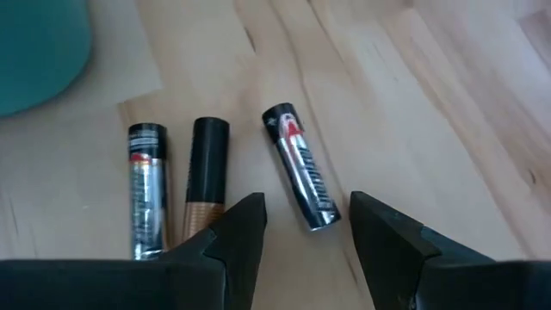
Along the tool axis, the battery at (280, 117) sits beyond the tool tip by 1.0 centimetres.
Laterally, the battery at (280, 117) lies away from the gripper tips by 1.0 centimetres left.
